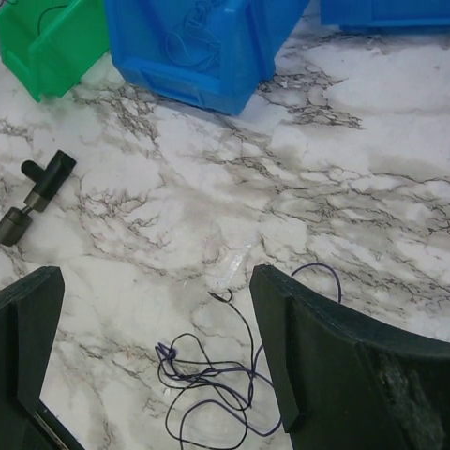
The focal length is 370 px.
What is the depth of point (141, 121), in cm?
42.8
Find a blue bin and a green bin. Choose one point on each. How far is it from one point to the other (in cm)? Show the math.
Blue bin: at (202, 53), depth ≈ 42.1 cm
Green bin: at (52, 39), depth ≈ 42.9 cm
Offset across the image ≈ 17.7 cm
Depth offset = 42.9 - 42.1 = 0.8 cm
Total distance = √(offset across the image² + depth offset²) = √(17.7² + 0.8²) = 17.7 cm
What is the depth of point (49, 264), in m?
0.41
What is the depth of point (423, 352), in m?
0.06
